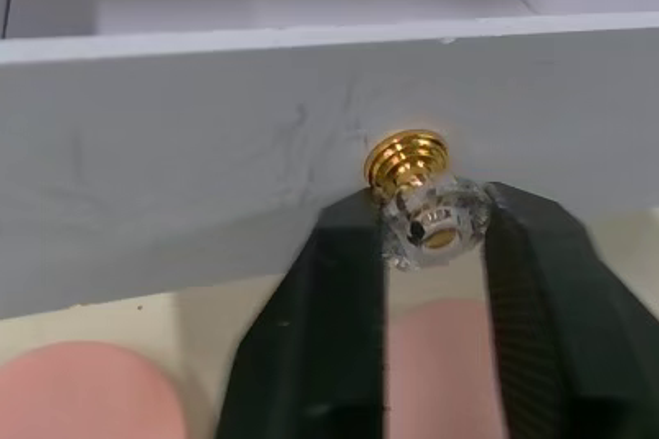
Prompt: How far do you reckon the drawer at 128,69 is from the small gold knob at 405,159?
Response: My estimate is 4 cm.

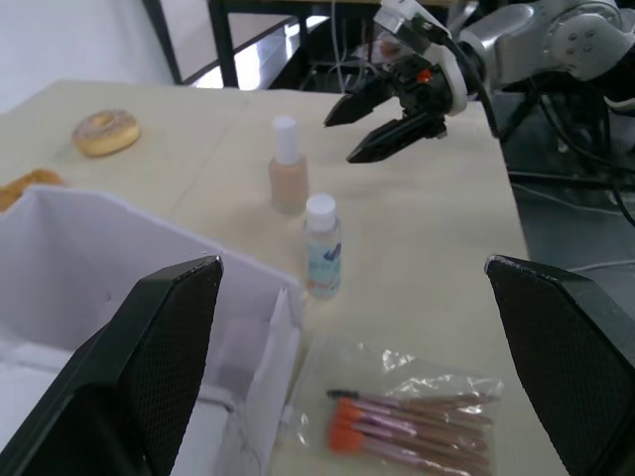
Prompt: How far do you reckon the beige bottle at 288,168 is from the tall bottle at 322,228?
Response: My estimate is 12 cm.

